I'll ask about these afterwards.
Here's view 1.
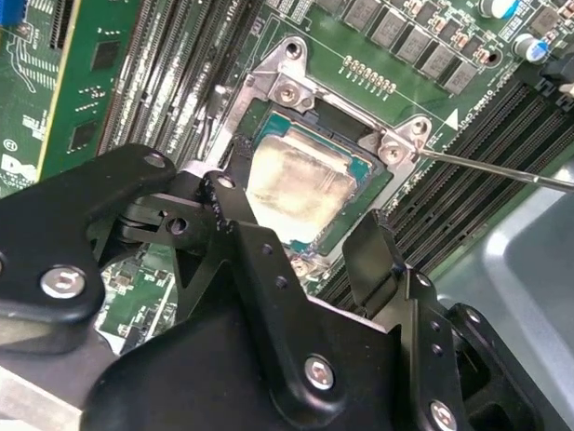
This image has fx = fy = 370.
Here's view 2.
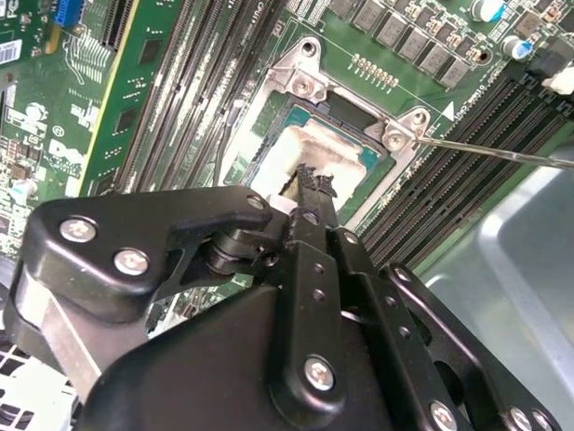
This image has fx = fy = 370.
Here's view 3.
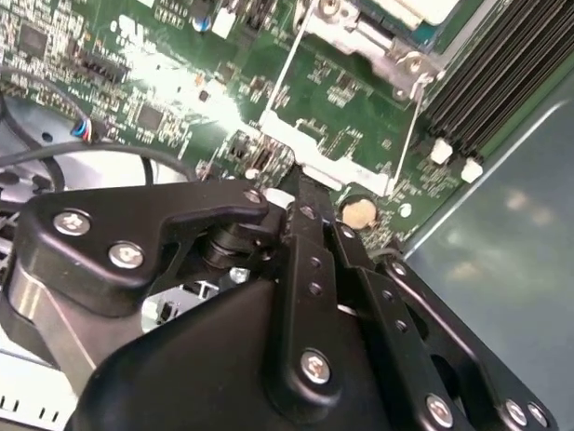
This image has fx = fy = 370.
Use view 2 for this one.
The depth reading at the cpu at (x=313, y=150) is 6.4 in.
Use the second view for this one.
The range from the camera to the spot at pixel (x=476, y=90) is 6.0 in.
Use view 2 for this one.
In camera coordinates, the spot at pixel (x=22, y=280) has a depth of 2.7 in.
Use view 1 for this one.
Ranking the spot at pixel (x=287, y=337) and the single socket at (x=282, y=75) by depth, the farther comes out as the single socket at (x=282, y=75).
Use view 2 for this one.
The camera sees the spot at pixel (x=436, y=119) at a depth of 6.3 in.
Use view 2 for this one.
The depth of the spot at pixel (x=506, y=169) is 6.7 in.
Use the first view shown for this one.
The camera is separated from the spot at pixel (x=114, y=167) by 3.6 in.
